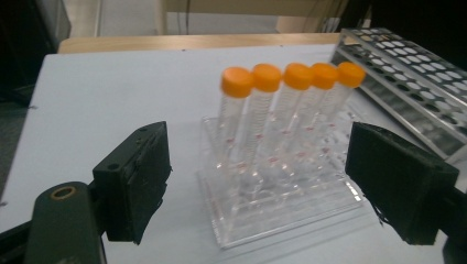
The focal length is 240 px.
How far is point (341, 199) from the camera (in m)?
0.241
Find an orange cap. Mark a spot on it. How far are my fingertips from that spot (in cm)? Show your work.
Where the fingertips would meet: at (254, 136), depth ≈ 11.2 cm
Orange cap: at (237, 77), depth ≈ 15.1 cm
Ahead = object depth - fingertip depth = 15.1 - 11.2 = 3.9 cm
Right of the fingertips ≈ -0.7 cm
Down from the fingertips ≈ -3.6 cm
Distance = √(ahead² + right² + down²) = √(3.9² + (-0.7)² + (-3.6)²) = 5.4 cm
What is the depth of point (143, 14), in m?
2.257
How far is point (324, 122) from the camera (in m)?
0.214
